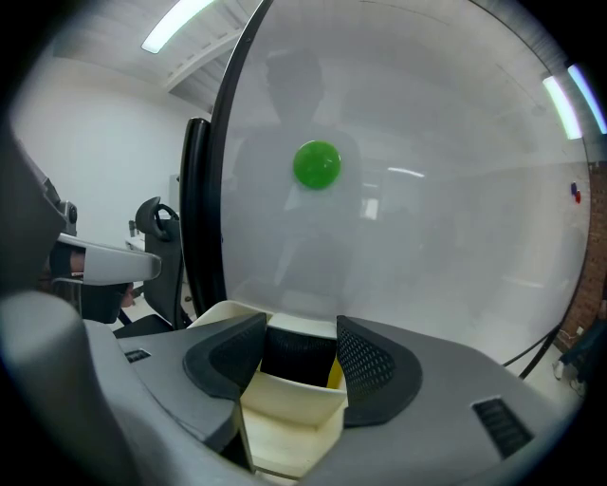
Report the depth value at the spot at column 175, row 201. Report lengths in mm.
The spot at column 175, row 201 sits about 1580 millimeters away.

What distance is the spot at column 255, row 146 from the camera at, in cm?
About 8.8 centimeters.

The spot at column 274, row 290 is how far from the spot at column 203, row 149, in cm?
13.1 centimeters or so.

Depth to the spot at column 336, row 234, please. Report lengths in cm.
The depth is 9.3 centimeters.

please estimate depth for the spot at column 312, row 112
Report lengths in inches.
I'd estimate 3.0 inches.

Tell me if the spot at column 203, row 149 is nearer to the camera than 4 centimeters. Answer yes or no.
No

